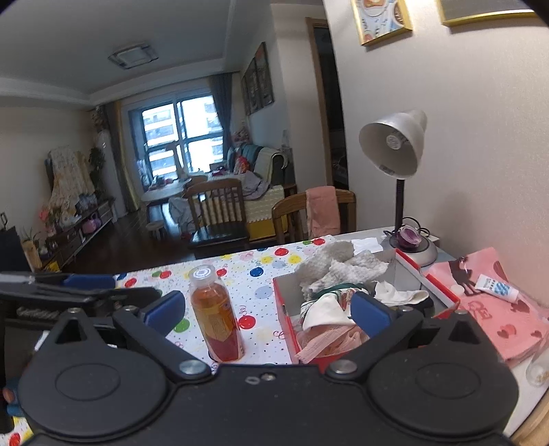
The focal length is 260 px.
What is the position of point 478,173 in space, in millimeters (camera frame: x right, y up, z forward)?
(568, 167, 512)

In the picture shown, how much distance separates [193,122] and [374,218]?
14.896 feet

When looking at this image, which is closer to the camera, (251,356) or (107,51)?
(251,356)

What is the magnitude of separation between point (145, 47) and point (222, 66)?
1.606 m

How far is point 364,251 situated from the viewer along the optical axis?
0.477m

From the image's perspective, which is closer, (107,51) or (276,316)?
(276,316)

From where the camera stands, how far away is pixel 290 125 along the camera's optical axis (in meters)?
2.123

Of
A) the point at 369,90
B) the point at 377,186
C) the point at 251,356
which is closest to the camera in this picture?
the point at 251,356

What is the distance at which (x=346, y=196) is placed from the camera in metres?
1.267

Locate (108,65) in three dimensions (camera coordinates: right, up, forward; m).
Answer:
(-2.346, 2.458, 2.552)

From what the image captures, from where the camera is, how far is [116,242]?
3.275 m

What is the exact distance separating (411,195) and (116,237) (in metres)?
3.949

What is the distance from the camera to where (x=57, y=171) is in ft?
8.815

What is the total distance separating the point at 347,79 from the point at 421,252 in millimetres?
894

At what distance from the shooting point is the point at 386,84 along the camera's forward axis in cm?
77.7

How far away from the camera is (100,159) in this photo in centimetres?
384.1

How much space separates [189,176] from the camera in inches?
180.47

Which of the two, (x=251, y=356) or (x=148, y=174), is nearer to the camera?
(x=251, y=356)

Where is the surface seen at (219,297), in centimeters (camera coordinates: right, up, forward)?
(-7.9, -9.9, 39.1)

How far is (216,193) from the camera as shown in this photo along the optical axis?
204.6cm

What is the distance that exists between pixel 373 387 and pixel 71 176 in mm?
4448

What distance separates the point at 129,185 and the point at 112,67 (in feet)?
7.883

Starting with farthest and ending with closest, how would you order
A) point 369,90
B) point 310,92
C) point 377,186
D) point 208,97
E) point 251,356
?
point 208,97
point 310,92
point 377,186
point 369,90
point 251,356
